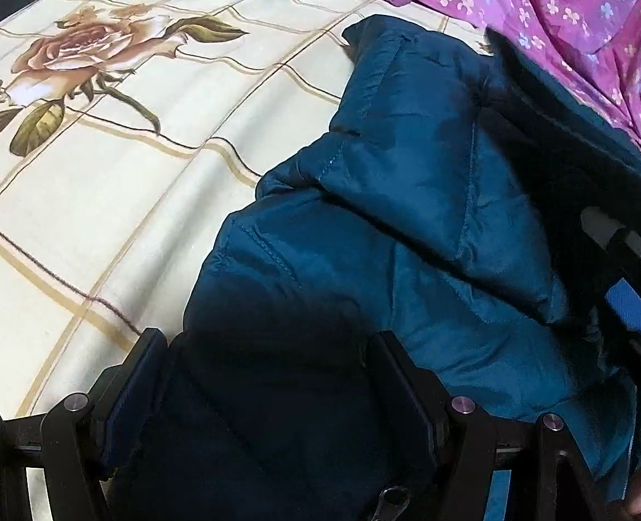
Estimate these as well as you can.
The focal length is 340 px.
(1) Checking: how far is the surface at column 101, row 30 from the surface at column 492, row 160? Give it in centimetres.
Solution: Approximately 34.6 centimetres
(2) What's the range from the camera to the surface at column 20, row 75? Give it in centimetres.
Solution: Approximately 17.5 centimetres
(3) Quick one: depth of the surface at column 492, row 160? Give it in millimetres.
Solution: Approximately 149 millimetres
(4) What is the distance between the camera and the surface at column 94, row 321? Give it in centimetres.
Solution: Approximately 10.0 centimetres
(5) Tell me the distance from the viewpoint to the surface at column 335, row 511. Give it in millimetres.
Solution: Approximately 88 millimetres
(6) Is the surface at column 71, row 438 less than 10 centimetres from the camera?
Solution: Yes
